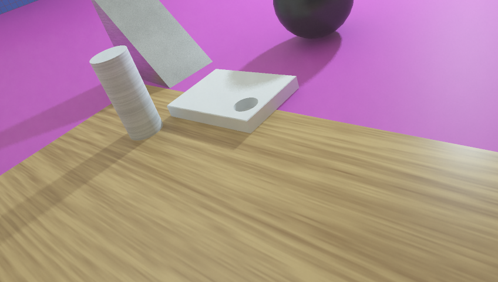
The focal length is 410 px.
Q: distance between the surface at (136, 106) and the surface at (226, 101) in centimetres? 6.2 cm
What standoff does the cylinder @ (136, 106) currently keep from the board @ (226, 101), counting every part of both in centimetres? 0.8 cm
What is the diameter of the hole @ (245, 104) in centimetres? 1.7 cm
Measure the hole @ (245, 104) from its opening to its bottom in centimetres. 0.8 cm
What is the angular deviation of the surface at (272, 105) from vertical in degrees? 0°
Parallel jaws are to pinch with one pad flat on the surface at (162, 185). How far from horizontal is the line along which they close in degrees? 90°
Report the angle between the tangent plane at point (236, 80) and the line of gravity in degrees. 90°
